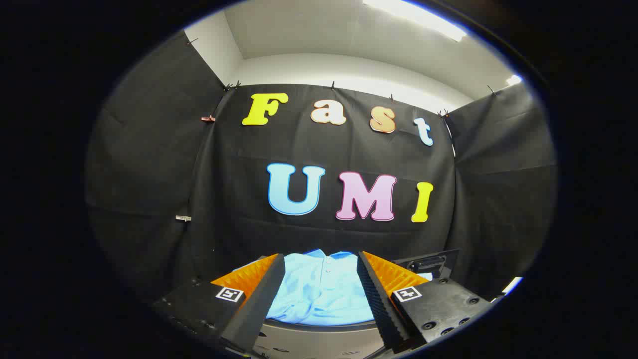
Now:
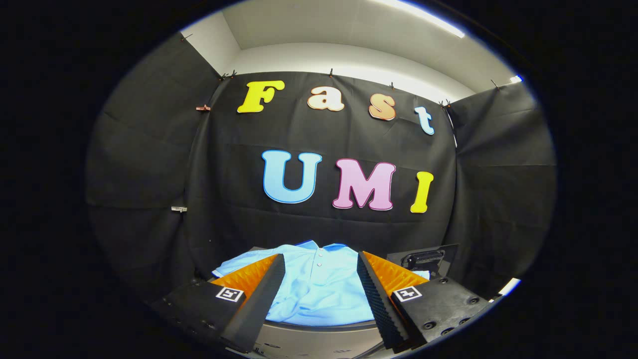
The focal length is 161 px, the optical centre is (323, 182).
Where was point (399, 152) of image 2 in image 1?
[399, 164]
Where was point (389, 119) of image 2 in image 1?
[389, 132]
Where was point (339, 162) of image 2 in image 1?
[341, 175]
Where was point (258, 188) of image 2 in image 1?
[263, 200]
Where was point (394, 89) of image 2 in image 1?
[394, 101]
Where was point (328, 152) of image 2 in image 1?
[331, 165]
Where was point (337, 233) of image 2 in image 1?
[340, 244]
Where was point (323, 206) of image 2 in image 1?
[326, 217]
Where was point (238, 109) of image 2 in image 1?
[243, 122]
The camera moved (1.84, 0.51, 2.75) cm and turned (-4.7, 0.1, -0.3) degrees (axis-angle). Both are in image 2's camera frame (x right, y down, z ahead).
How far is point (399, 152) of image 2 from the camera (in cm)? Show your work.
In image 1: (399, 164)
Lens distortion: too large to triangulate
Depth ≈ 93.7 cm
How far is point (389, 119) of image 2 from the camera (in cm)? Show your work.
In image 1: (389, 132)
Lens distortion: too large to triangulate
Depth ≈ 95.6 cm
